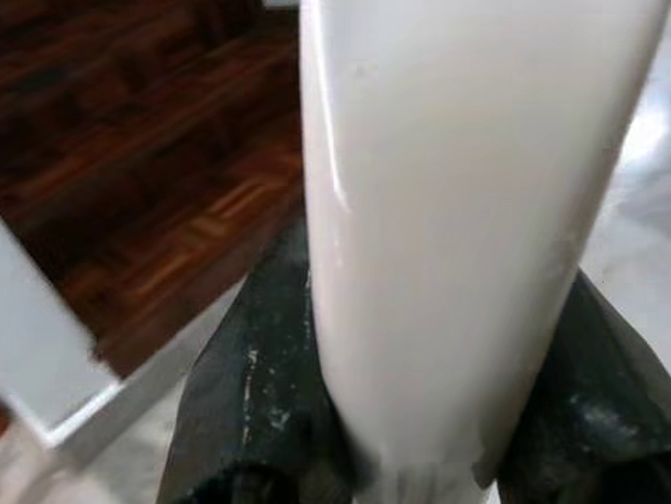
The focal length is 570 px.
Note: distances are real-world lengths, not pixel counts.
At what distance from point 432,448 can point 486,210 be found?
0.091ft

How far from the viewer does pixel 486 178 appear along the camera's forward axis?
65mm

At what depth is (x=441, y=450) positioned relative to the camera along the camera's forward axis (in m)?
0.061

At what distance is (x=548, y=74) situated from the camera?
0.202 ft

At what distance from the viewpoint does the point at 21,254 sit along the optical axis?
0.854m

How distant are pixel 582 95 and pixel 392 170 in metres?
0.022

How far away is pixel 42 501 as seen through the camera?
3.196 ft

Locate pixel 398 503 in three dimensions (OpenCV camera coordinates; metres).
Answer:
(0.007, 0.029, 0.066)

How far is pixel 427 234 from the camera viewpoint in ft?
0.226

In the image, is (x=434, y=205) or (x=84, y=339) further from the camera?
(x=84, y=339)

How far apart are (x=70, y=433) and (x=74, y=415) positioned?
0.099 ft

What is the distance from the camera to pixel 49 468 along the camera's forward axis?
3.371 feet

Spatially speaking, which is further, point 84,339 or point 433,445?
point 84,339

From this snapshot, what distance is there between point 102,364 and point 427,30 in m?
1.031

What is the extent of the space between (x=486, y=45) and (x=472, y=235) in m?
0.021

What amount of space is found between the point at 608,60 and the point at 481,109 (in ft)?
0.048

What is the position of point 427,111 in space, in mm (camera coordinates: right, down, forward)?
(10, -16, 64)

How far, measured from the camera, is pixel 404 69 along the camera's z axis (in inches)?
2.48

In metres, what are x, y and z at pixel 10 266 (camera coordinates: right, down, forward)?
(-0.485, 0.022, 0.846)

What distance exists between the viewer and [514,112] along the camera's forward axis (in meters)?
0.063
